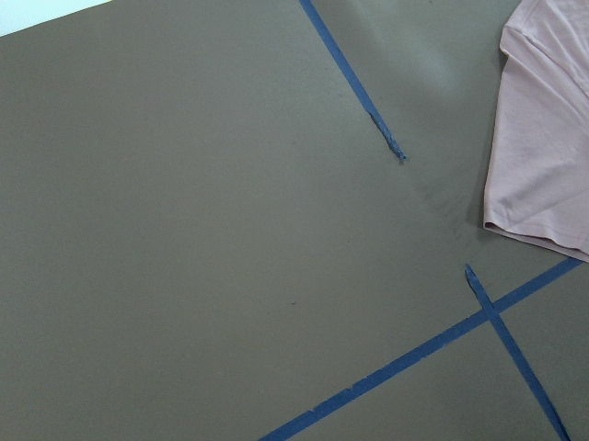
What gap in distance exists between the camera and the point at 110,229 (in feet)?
1.11

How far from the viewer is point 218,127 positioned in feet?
1.22

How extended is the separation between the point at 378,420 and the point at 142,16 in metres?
0.40

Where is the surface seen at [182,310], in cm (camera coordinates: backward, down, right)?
(-33.0, 6.7, -8.6)

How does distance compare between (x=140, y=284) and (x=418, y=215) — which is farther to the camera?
(x=418, y=215)

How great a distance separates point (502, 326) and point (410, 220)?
4.55 inches

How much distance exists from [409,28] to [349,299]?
275 millimetres

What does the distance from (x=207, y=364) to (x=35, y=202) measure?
18.7 centimetres

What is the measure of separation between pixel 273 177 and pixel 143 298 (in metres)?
0.14

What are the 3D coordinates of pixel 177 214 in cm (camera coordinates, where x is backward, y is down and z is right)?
(-34.9, -0.7, -9.6)

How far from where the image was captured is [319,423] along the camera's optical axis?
320 mm

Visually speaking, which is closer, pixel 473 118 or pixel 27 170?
pixel 27 170

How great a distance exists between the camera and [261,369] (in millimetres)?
325

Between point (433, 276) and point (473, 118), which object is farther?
point (473, 118)

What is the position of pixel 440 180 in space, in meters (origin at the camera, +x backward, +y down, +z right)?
(-0.384, -0.038, 0.131)

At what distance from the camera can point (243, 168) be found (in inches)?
14.40

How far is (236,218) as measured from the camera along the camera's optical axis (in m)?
0.35

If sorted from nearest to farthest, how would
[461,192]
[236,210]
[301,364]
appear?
1. [301,364]
2. [236,210]
3. [461,192]

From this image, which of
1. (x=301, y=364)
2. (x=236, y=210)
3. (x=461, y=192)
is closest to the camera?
(x=301, y=364)

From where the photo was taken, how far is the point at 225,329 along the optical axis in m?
0.33

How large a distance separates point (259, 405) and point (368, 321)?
0.11 m

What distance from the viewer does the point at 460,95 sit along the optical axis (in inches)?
16.17

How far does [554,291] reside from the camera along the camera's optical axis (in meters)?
0.37
